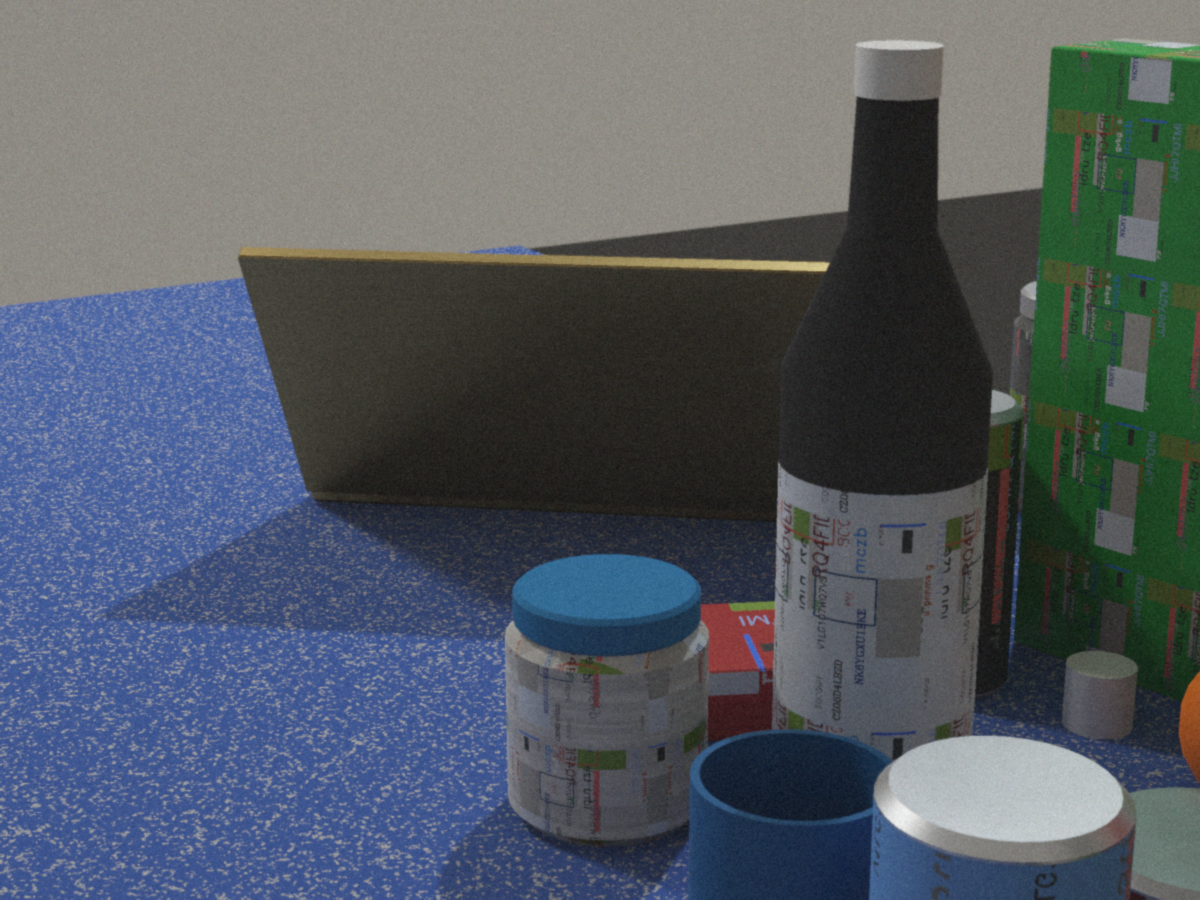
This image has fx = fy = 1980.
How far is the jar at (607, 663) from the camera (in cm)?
78.0
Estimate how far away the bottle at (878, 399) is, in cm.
70.1
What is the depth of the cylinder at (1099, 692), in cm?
87.5
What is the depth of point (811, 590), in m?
0.71
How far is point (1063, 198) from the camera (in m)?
0.88
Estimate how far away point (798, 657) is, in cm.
72.7
